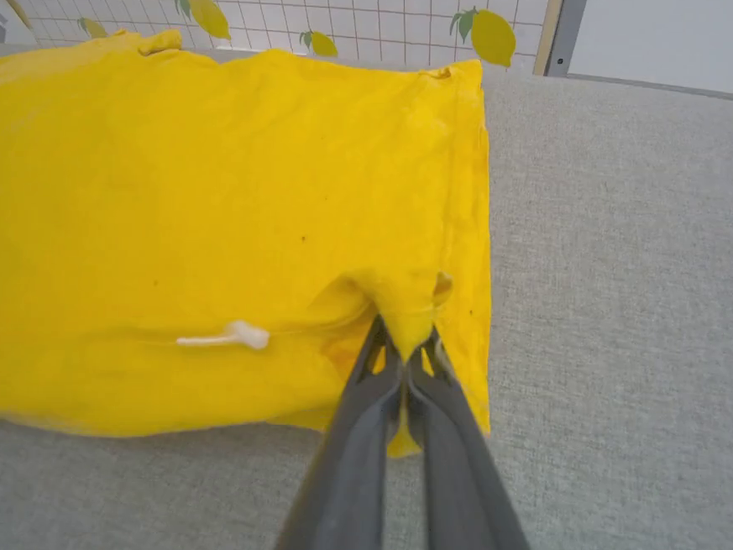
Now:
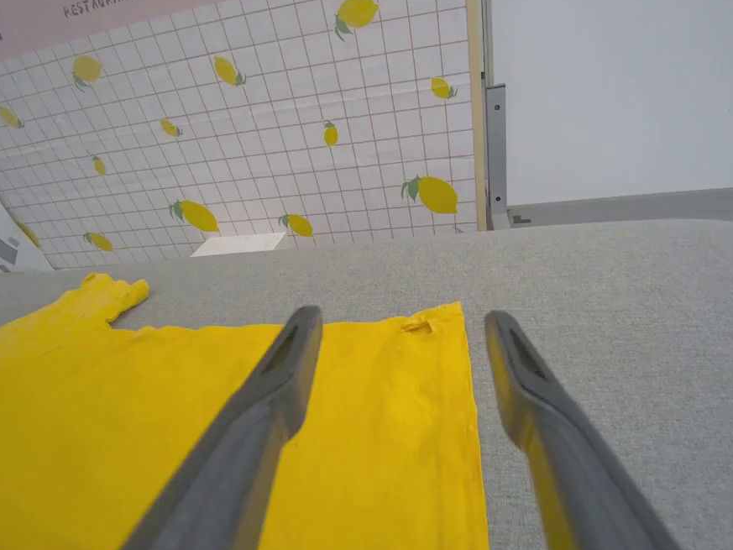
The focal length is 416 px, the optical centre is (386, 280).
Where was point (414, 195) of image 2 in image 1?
[465, 32]
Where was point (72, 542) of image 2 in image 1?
[9, 339]
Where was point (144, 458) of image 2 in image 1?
[103, 261]
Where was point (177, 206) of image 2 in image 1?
out of view
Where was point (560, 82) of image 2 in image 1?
out of view
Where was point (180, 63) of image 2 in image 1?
out of view
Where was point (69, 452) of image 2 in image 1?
[16, 239]
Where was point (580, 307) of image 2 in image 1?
[664, 184]
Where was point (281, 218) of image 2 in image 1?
[303, 35]
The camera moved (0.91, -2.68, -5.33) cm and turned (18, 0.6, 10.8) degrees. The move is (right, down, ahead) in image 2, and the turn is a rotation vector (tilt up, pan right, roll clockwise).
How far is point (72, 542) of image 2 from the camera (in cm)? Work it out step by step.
Match in image 1: (9, 339)
Lens distortion: too large to triangulate
Estimated depth ≈ 20.3 cm
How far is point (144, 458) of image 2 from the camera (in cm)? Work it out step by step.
Match in image 1: (103, 261)
Lens distortion: small
With the camera's turn undone = (103, 261) rotated by (-18, -0.6, -10.8) degrees = (94, 453)
Shift in x = 94 − 144 = -50 px
Pixels from centre = 94 − 386 = -292 px
Depth = (focal length × move right − pixels from centre × move ahead) ÷ shift = (416 × 0.91 − (-292) × (-5.33)) ÷ (-50) = (378.56 − 1556.36) ÷ (-50) = -1177.8 ÷ (-50) = 23.6 cm
